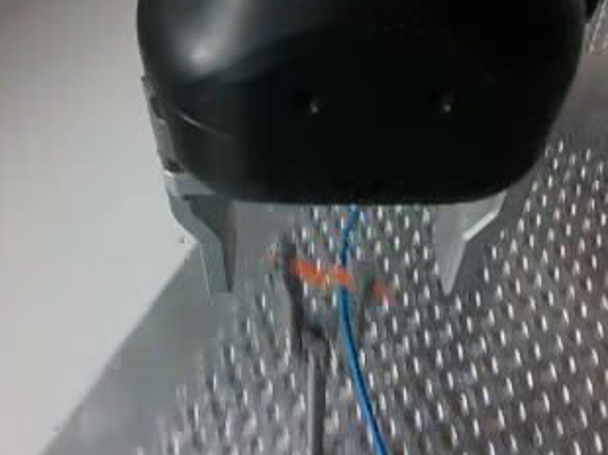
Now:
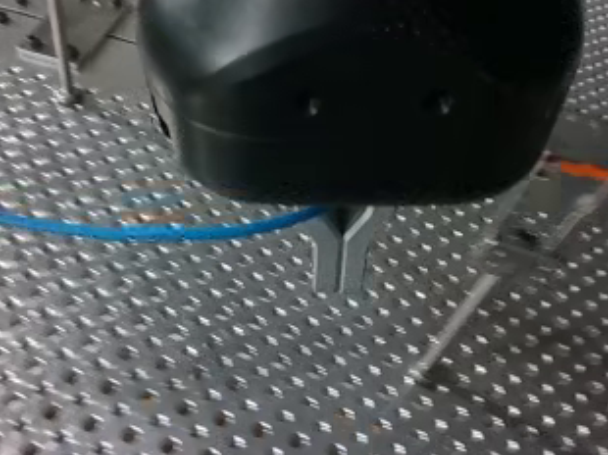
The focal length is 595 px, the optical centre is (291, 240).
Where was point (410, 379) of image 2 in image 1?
out of view
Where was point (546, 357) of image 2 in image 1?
out of view
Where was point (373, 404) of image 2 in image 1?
out of view
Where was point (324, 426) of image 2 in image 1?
out of view
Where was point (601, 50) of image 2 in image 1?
out of view
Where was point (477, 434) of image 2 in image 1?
out of view
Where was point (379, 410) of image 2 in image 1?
out of view
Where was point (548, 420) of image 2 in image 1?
out of view
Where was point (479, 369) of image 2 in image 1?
out of view
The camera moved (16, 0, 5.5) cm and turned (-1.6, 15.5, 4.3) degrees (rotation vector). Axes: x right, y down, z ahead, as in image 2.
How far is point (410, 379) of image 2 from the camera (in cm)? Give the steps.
In image 1: out of view, so can't triangulate
Estimated depth ≈ 33.4 cm
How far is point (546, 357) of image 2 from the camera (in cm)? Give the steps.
In image 1: out of view, so can't triangulate
Estimated depth ≈ 35.9 cm
